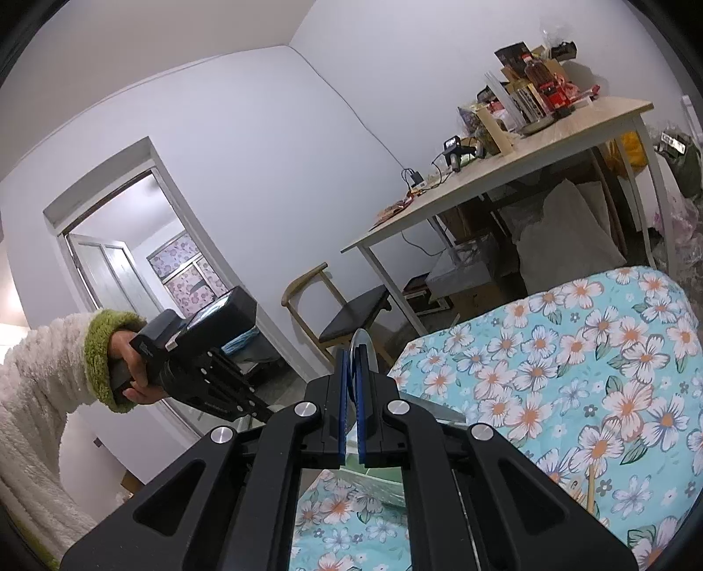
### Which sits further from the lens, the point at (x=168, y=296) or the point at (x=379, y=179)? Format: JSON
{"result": "point at (x=168, y=296)"}

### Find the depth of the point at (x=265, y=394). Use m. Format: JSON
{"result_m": 2.33}

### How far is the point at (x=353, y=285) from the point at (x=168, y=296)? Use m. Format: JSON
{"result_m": 3.53}

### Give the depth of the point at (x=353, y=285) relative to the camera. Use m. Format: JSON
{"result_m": 1.72}

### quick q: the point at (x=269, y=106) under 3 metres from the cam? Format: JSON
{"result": true}

